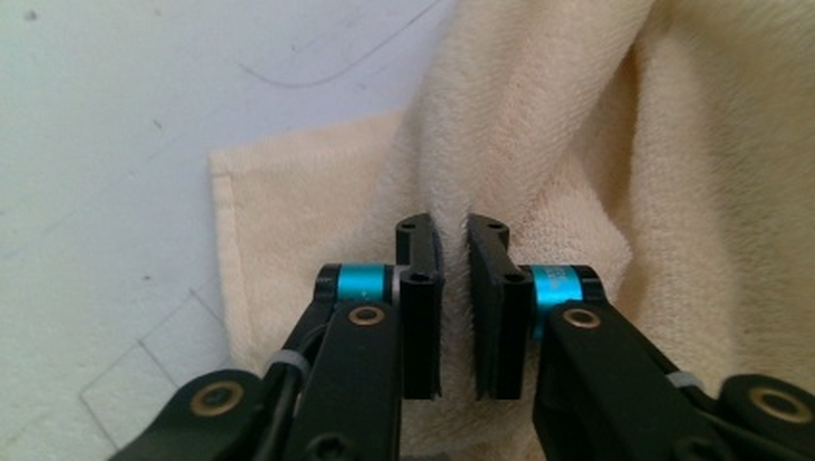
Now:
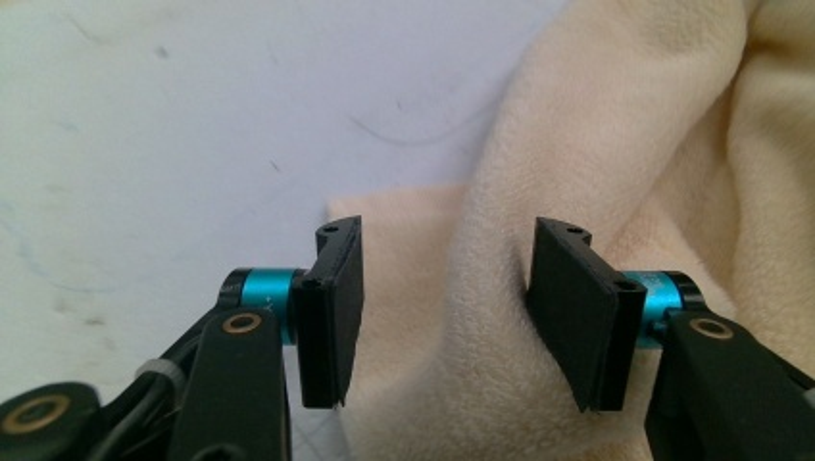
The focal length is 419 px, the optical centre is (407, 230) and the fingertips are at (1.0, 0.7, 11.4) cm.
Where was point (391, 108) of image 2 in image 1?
[284, 51]
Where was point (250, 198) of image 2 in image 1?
[130, 160]
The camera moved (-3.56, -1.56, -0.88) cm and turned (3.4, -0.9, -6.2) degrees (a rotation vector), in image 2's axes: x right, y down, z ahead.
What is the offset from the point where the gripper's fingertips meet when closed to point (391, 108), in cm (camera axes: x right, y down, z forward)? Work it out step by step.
Match in image 1: (284, 51)
Lens distortion: small
Without the rotation = (284, 51) rotated by (-3.4, 0.9, 6.2) degrees = (312, 69)
Disparity in x = 312 - 391 = -79 px
Pixels from centre = 312 - 407 = -95 px
Depth = (focal length × move right - pixels from centre × move ahead) / disparity = (419 × (-3.56) - (-95) × (-0.88)) / (-79) = (-1491.64 - 83.6) / (-79) = -1575.24 / (-79) = 19.9 cm
Right of the camera = (x - centre x) × depth / focal length = (391 - 407) × 19.9 / 419 = -0.8 cm
Down from the camera = (y - centre y) × depth / focal length = (108 - 230) × 19.9 / 419 = -5.8 cm
From the fingertips = (right, down, depth) - fingertips = (-0.8, -5.8, 19.9) - (1.0, 0.7, 11.4) = (-1.8, -6.5, 8.5) cm
Would closing now pinch that exact spot? no
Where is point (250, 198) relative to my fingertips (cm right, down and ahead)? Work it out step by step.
Match in image 1: (130, 160)
Lens distortion: small
Without the rotation = (130, 160) rotated by (-3.4, 0.9, 6.2) degrees = (150, 157)
Disparity in x = 150 - 250 = -100 px
Pixels from centre = 150 - 407 = -257 px
Depth = (focal length × move right - pixels from centre × move ahead) / disparity = (419 × (-3.56) - (-257) × (-0.88)) / (-100) = (-1491.64 - 226.16) / (-100) = -1717.8 / (-100) = 17.2 cm
Right of the camera = (x - centre x) × depth / focal length = (250 - 407) × 17.2 / 419 = -6.4 cm
Down from the camera = (y - centre y) × depth / focal length = (198 - 230) × 17.2 / 419 = -1.3 cm
From the fingertips = (right, down, depth) - fingertips = (-6.4, -1.3, 17.2) - (1.0, 0.7, 11.4) = (-7.4, -2.0, 5.8) cm
Would closing now pinch that exact spot? no
